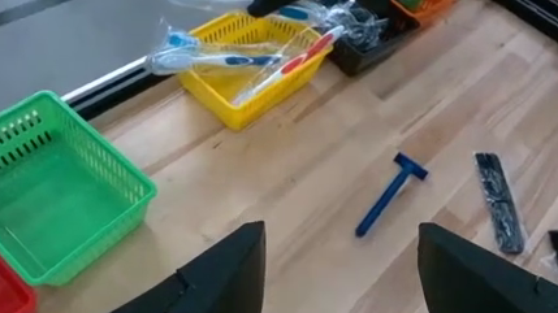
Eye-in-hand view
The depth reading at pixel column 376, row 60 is 54.3 cm.
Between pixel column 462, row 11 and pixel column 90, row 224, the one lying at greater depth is pixel column 462, row 11.
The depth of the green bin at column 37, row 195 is 39.1 cm.
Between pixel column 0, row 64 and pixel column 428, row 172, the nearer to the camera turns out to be pixel column 428, row 172.
